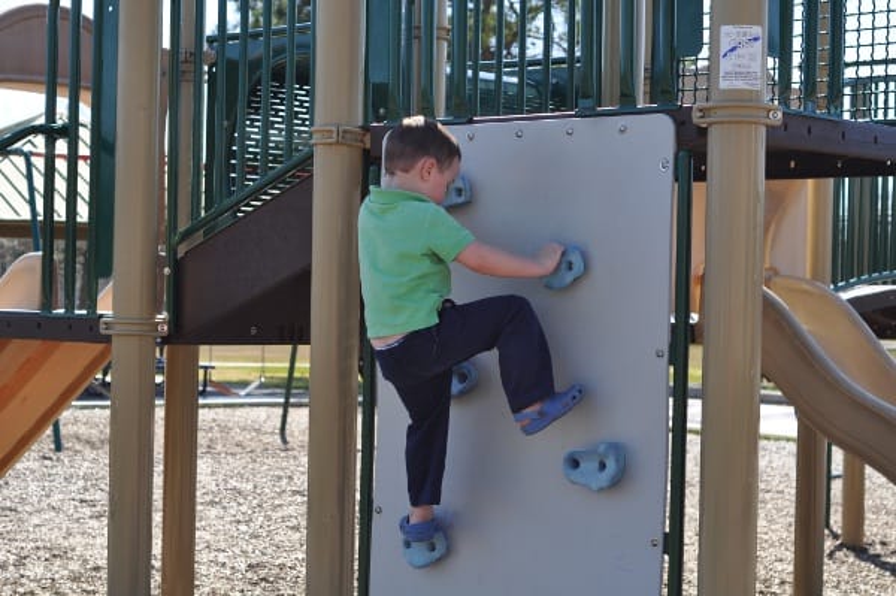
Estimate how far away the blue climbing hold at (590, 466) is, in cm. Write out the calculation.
Edges: (562, 466), (626, 466)
Physical span: about 15.0 cm
Span in pixels = 626 - 562 = 64 px
Focal length: about 1380 px
Distance from the camera = focal length * physical span / span in pixels = 1380 * 15.0 / 64 = 323.4 cm
